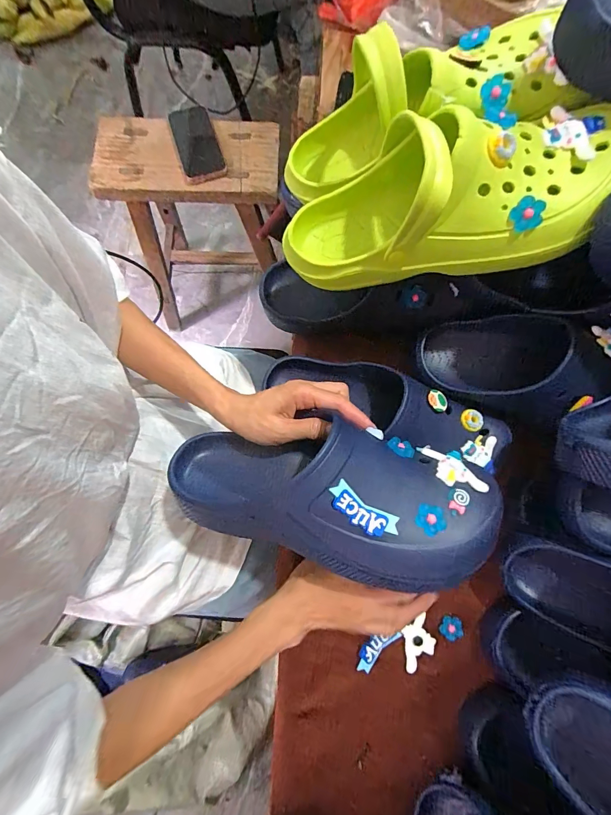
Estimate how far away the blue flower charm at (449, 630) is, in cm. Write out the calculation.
Endpoints: (451, 615), (451, 642)
Physical size ~ 3.0 cm
Size in the image = 642 - 615 = 27 px
Focal length ~ 370 px
Distance from the camera = focal length * physical size / size in the image = 370 * 3.0 / 27 = 41.1 cm
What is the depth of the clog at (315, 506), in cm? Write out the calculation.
Endpoints: (173, 455), (498, 539)
Physical size ~ 29.8 cm
Size in the image = sqrt((498 - 173)**2 + (539 - 455)**2) = 336 px
Distance from the camera = focal length * physical size / size in the image = 370 * 29.8 / 336 = 32.8 cm
